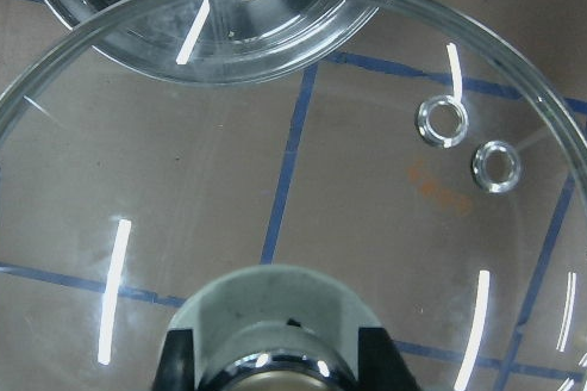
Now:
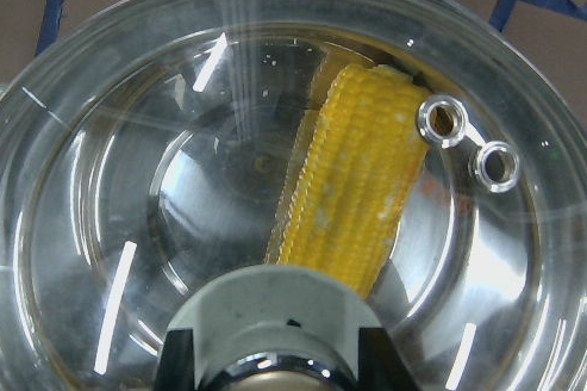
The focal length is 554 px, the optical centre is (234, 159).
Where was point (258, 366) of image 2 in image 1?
moved
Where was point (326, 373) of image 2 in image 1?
moved
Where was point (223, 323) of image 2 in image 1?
moved
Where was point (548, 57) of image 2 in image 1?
out of view
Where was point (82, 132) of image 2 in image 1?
out of view
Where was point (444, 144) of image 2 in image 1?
moved
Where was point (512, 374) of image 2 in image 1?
out of view
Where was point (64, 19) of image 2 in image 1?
out of view
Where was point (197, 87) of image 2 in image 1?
out of view
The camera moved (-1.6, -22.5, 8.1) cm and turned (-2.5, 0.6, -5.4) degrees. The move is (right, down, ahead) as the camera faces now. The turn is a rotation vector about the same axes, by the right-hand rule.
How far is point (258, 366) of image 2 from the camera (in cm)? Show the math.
In image 1: it moved, so can't triangulate
Depth ≈ 13.9 cm
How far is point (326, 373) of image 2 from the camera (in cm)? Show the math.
In image 1: it moved, so can't triangulate
Depth ≈ 14.0 cm
